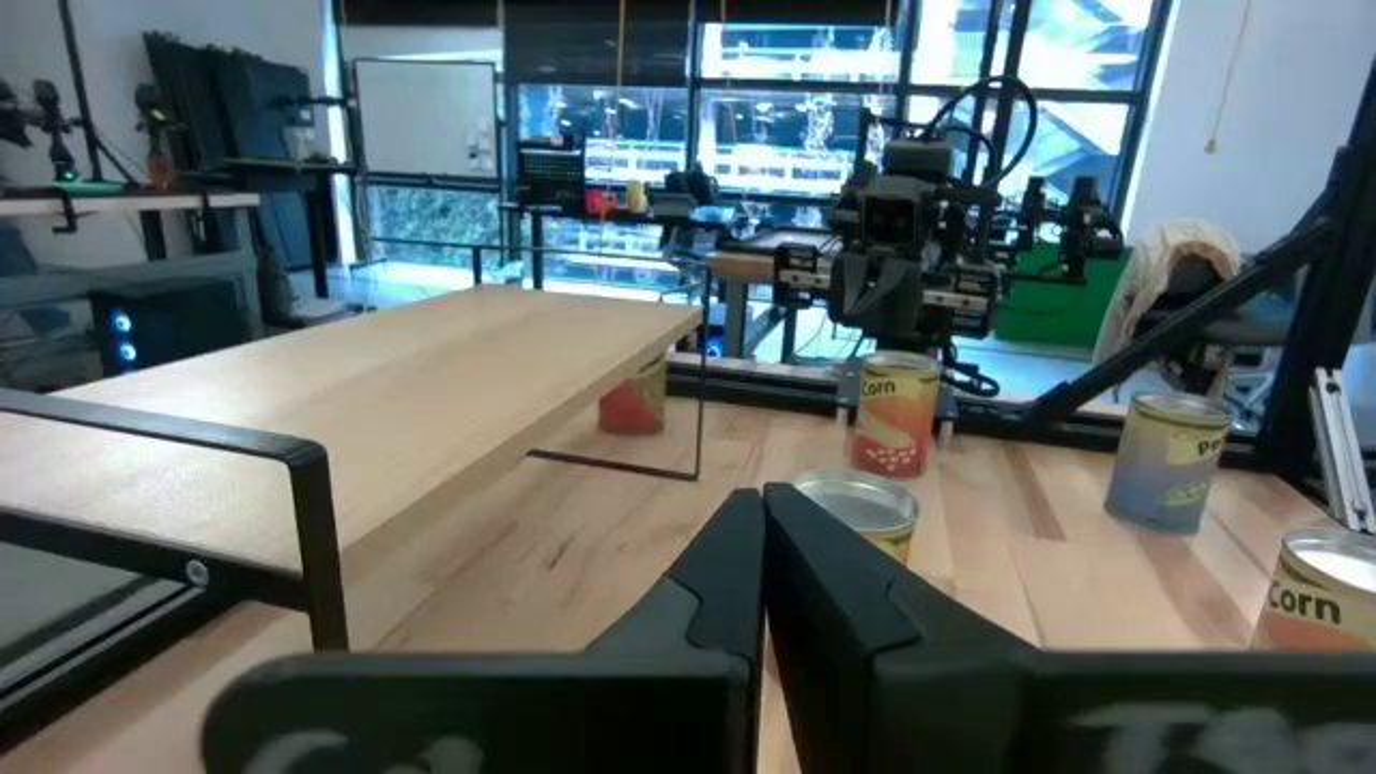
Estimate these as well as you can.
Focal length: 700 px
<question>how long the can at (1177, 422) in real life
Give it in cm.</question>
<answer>about 10.5 centimeters</answer>
